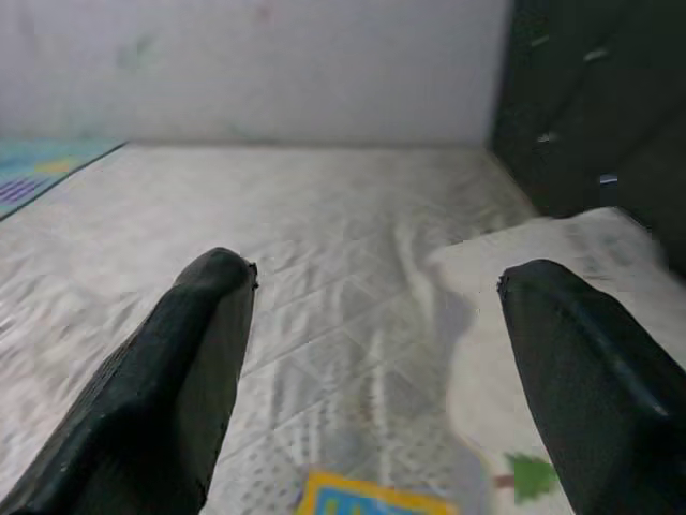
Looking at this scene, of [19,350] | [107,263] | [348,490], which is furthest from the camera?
[107,263]

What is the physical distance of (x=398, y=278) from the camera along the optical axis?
0.799 meters

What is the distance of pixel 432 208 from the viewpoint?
3.365ft

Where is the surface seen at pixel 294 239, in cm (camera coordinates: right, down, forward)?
(-9.7, -3.4, 91.4)

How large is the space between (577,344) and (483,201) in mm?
1035

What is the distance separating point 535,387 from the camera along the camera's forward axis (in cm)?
9.0

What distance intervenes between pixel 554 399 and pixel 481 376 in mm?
394

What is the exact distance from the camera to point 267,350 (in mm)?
643

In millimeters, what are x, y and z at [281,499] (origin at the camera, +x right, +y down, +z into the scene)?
(-62, 253, 461)

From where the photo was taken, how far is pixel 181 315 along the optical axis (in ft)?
0.228

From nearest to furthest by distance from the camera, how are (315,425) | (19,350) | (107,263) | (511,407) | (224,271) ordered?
1. (224,271)
2. (511,407)
3. (315,425)
4. (19,350)
5. (107,263)

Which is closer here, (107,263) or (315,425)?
(315,425)

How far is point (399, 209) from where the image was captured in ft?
3.359

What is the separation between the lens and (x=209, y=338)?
71mm

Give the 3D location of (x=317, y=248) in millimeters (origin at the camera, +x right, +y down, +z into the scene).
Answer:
(-47, -16, 884)

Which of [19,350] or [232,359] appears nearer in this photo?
[232,359]

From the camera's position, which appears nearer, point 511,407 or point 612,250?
point 511,407

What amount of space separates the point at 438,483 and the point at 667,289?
12.95 inches

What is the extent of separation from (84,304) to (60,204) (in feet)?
1.543

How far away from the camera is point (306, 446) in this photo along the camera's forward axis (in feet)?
1.681

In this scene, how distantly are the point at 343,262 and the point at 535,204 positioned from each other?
18.42 inches

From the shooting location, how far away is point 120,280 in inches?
31.46

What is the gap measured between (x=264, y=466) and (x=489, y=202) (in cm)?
79.3
